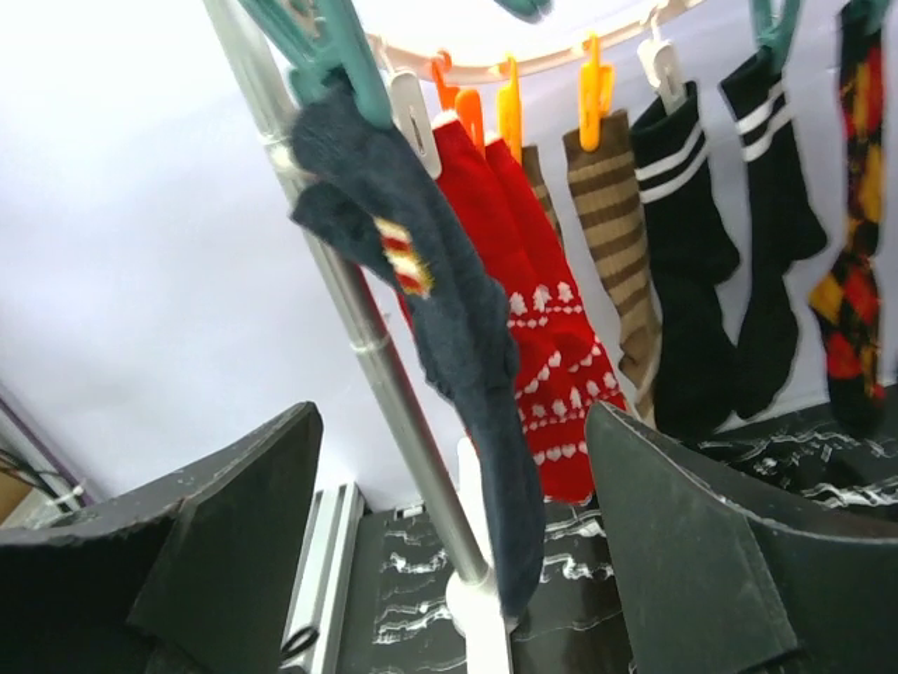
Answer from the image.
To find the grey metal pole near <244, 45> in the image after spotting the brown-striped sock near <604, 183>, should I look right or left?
Left.
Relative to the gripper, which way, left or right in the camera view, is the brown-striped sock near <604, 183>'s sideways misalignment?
Right.
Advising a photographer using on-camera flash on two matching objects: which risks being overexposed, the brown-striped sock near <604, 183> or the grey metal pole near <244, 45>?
The grey metal pole.
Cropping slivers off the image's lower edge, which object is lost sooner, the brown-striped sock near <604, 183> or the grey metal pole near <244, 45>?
The brown-striped sock.
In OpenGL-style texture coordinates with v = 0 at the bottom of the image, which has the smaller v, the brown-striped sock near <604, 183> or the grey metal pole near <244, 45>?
The brown-striped sock.
